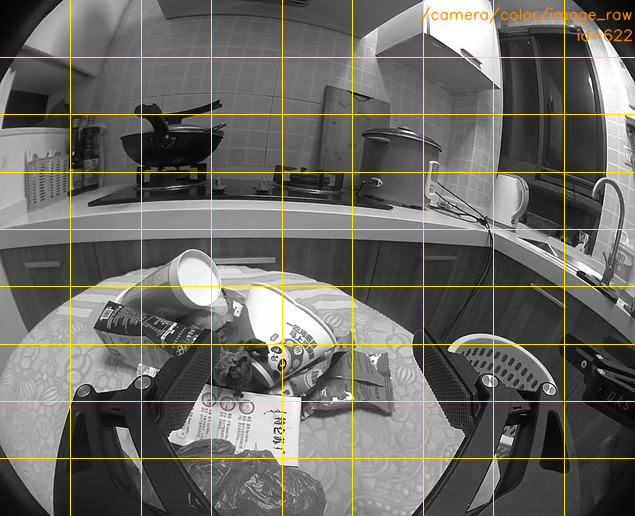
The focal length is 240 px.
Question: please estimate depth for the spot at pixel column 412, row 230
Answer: ~51.3cm

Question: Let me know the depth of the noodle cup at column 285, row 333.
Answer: ~19.6cm

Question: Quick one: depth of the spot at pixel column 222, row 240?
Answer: ~40.0cm

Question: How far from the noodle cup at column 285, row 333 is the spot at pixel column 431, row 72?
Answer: ~130.7cm

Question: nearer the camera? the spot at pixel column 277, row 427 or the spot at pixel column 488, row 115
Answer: the spot at pixel column 277, row 427

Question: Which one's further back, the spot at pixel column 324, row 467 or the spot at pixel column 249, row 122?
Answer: the spot at pixel column 249, row 122

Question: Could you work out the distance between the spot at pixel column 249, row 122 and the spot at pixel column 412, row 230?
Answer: ~72.6cm

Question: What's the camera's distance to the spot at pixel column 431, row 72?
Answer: ~81.8cm

